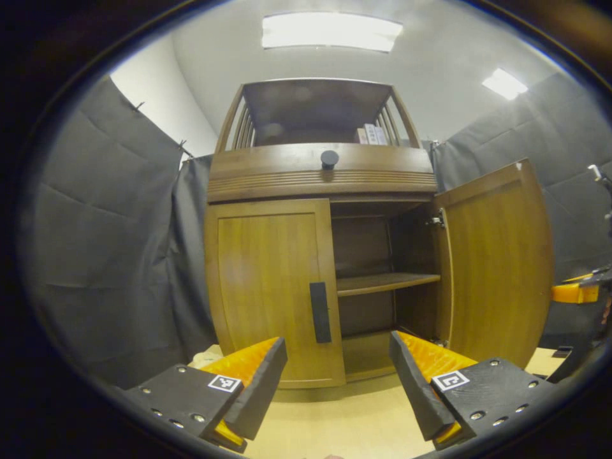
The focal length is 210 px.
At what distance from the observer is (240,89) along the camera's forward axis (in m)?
0.67

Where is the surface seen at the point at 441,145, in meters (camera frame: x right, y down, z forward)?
(0.966, -0.712, 1.132)

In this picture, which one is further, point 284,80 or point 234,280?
point 284,80

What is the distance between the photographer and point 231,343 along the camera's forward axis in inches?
16.65

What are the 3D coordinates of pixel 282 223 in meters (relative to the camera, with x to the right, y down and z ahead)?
(-0.057, -0.016, 0.481)

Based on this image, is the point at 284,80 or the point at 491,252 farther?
the point at 284,80

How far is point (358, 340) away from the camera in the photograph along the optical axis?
0.67 metres

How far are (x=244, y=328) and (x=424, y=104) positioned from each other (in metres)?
3.16

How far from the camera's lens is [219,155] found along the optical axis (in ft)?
1.72

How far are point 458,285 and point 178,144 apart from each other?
2178 millimetres

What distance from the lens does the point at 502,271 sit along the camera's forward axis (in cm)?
25.2

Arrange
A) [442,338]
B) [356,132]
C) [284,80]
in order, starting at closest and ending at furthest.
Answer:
[442,338]
[284,80]
[356,132]

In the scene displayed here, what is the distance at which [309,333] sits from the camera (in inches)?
17.09

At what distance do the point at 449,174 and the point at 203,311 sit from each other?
6.361ft

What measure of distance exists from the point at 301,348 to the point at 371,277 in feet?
1.19

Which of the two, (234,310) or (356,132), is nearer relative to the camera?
(234,310)

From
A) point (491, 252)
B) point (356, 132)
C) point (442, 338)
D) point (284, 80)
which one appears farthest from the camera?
point (356, 132)

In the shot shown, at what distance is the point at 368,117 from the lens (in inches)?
35.54

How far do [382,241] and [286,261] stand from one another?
0.59 m

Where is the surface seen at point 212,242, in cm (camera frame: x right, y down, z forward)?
(-22.8, 3.5, 46.0)

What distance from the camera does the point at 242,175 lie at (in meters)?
0.51

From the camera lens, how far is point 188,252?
124.3 cm

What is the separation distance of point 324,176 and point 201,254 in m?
1.14
